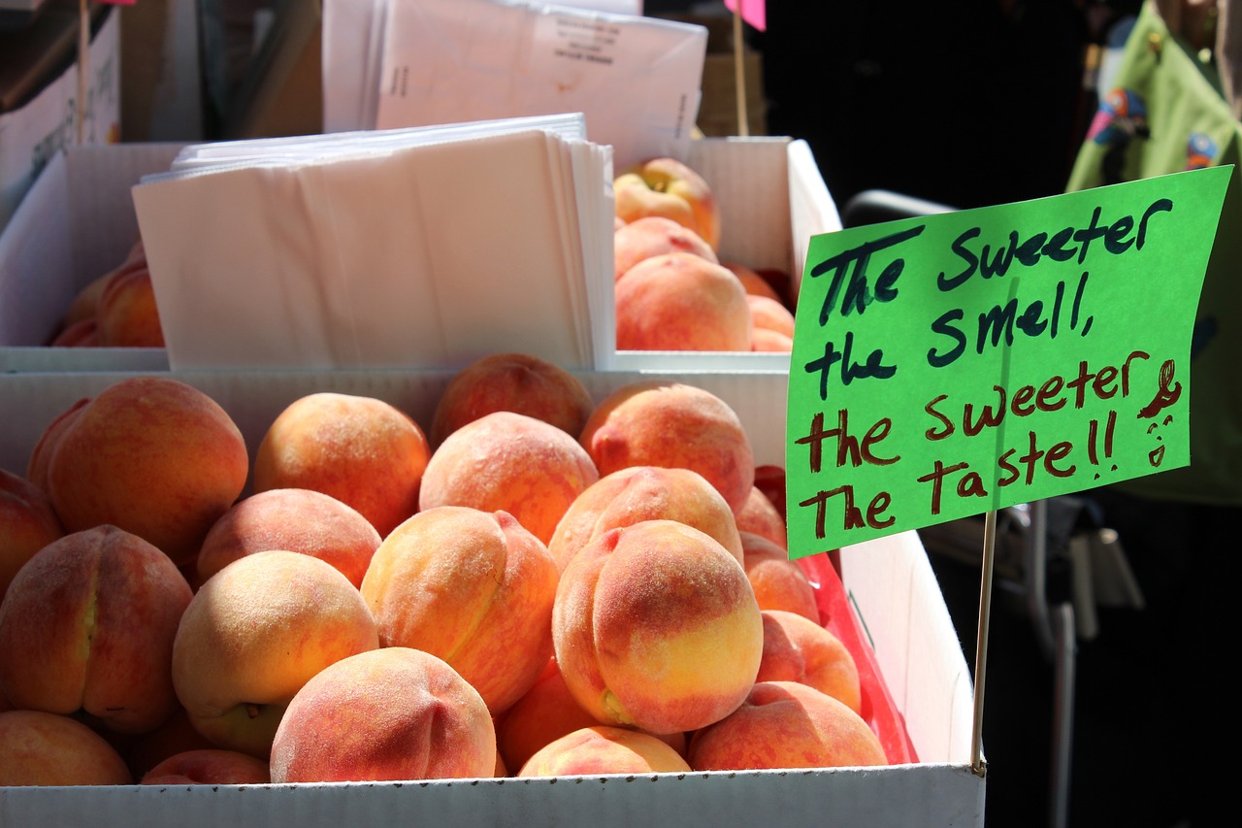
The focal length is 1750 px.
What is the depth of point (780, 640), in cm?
71.6
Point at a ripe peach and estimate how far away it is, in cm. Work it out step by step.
Location: (385, 724)
Edge pixels: (276, 731), (489, 716)
Size in pixels = √((489 − 276)² + (731 − 716)²) = 214 px
Real size ≈ 7.4 cm
Distance = focal length × real size ÷ size in pixels = 1750 × 7.4 ÷ 214 = 60.5 cm
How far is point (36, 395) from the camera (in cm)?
86.0
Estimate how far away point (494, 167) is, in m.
0.896
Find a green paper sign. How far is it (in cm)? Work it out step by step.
Location: (994, 357)
Edge pixels: (789, 461), (1214, 238)
Size in pixels = √((1214 − 789)² + (461 − 238)²) = 480 px
Real size ≈ 16.6 cm
Distance = focal length × real size ÷ size in pixels = 1750 × 16.6 ÷ 480 = 60.5 cm
